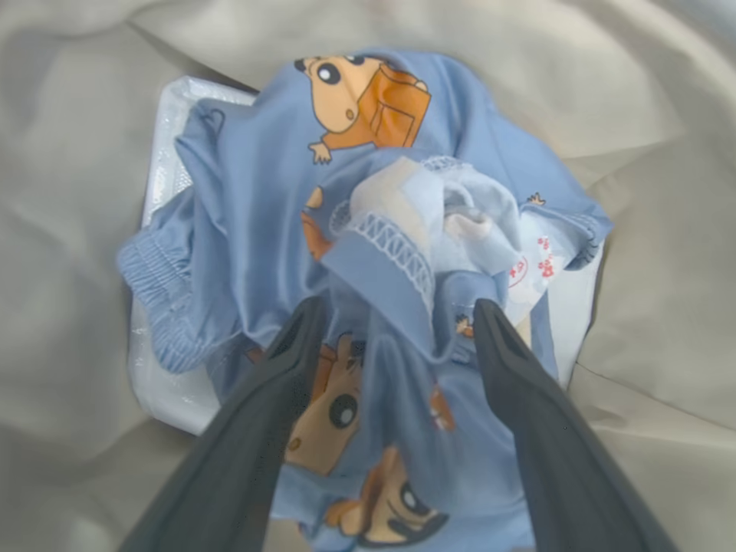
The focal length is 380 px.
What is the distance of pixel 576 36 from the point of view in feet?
0.41

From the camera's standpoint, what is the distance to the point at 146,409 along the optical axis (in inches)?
7.58

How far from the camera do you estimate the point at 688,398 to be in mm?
150

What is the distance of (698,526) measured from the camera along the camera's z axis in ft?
0.43

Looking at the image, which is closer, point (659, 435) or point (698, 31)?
point (698, 31)

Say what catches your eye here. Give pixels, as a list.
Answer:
- clothes (252, 192)
- basket (729, 269)
- white folded sheet (167, 169)

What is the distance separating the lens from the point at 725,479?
0.13 metres

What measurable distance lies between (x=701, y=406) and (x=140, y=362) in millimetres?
252

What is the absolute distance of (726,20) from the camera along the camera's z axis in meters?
0.10

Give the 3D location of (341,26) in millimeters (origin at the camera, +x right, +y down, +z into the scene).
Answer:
(-10, -95, 141)

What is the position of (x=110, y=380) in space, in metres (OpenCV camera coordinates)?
(-0.121, 0.049, 0.190)

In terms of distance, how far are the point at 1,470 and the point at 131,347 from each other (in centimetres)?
6.4

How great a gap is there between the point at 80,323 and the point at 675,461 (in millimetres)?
274

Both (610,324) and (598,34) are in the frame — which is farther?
(610,324)

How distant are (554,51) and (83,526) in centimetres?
24.8

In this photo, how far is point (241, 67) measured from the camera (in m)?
0.16

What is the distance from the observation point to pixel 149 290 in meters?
0.14
